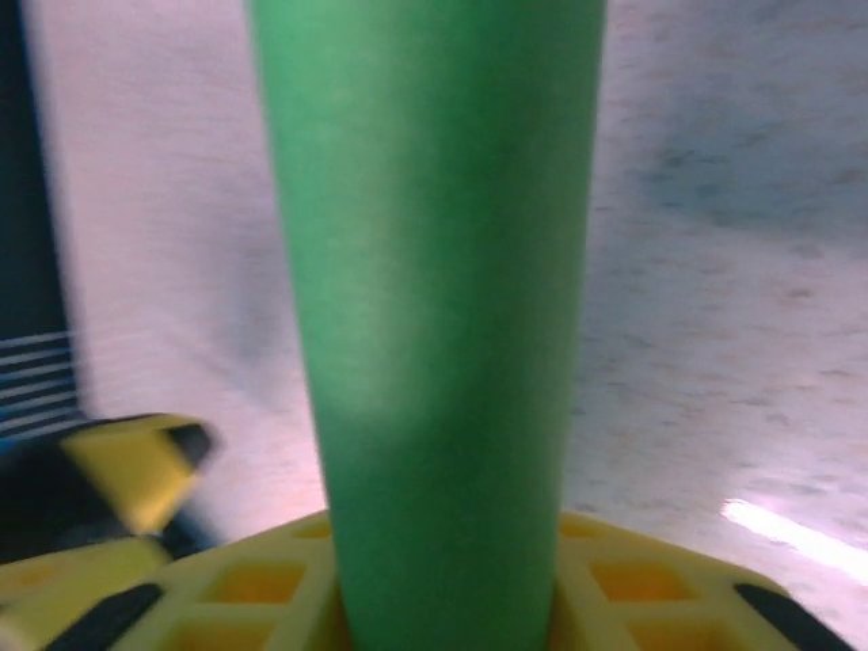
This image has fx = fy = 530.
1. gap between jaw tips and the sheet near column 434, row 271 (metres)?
0.063
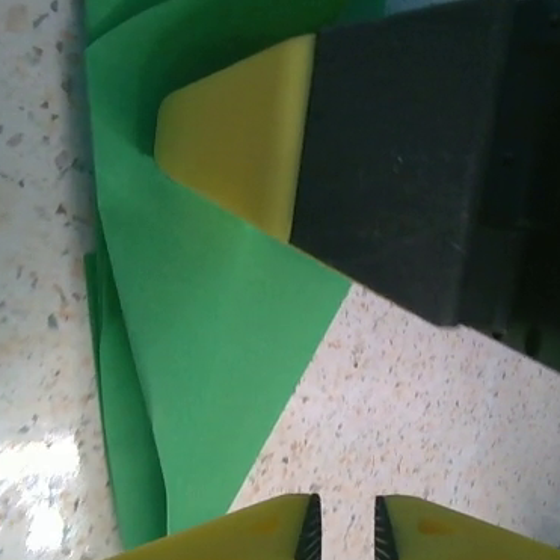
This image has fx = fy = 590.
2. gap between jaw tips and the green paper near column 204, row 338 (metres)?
0.072
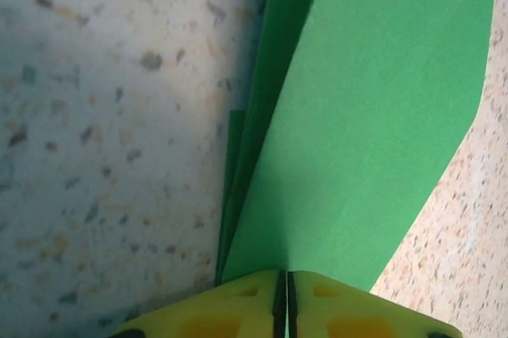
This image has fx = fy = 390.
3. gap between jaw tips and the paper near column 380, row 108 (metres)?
0.051
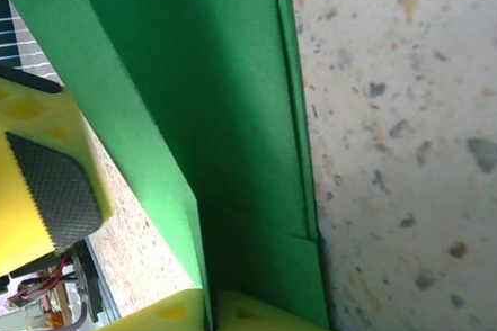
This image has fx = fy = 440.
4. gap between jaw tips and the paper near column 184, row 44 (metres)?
0.056
